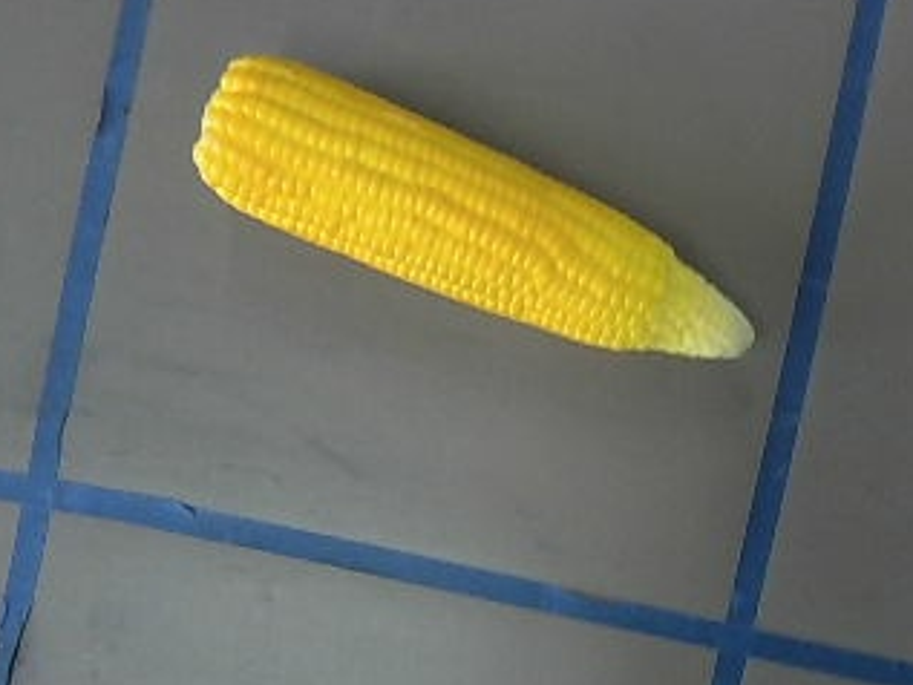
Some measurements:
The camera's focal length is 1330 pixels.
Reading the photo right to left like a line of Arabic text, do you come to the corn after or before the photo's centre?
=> After.
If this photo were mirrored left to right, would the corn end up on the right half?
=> Yes.
